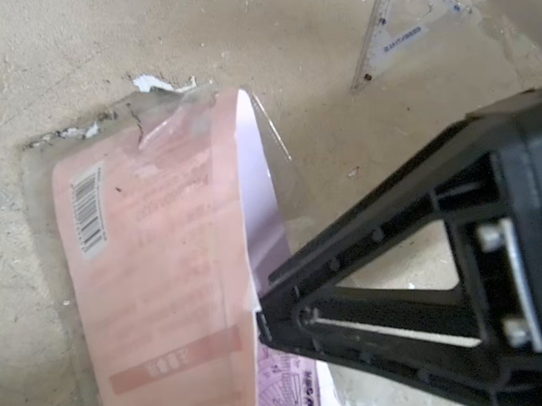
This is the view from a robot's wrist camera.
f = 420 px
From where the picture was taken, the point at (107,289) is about 5.2 in away.
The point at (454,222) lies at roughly 3.7 in from the camera.
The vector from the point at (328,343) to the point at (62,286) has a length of 3.9 in.
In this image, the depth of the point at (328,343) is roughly 4.7 in.
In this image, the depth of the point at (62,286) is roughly 5.8 in.
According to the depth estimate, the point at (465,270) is 3.8 in from the camera.
